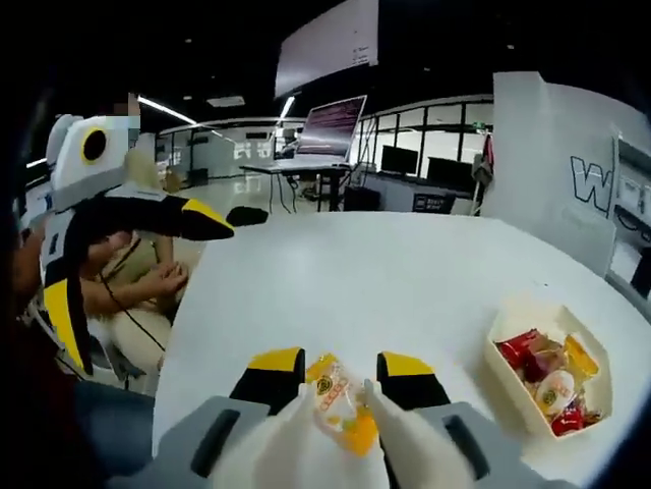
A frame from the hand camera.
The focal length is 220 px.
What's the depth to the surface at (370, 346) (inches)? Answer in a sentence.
The surface at (370, 346) has a depth from the camera of 6.9 inches.
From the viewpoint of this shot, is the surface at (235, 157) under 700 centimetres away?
Yes
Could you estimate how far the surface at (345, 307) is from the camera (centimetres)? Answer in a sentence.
The surface at (345, 307) sits 22.5 centimetres from the camera.
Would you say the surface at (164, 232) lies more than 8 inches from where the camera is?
No
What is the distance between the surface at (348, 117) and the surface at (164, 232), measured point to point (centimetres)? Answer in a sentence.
The distance of the surface at (348, 117) from the surface at (164, 232) is about 65.2 centimetres.
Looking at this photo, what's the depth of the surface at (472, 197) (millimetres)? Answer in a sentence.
The distance from the camera to the surface at (472, 197) is 2220 millimetres.
